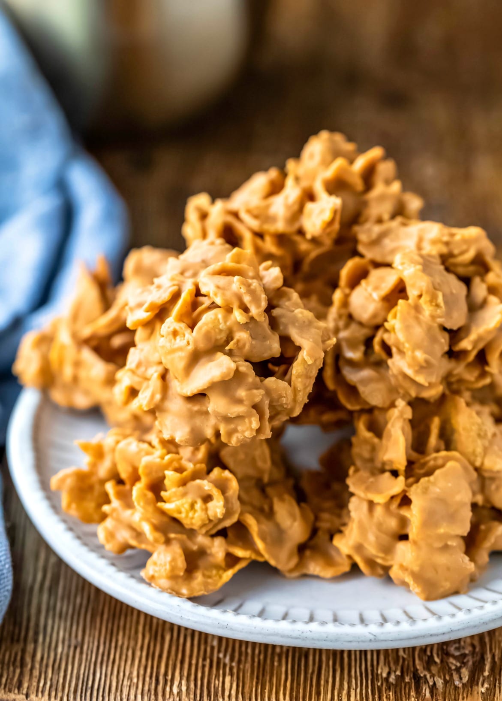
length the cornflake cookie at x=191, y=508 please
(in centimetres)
That's around 7.2 cm.

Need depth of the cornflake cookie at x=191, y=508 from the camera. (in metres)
Close to 0.298 m.

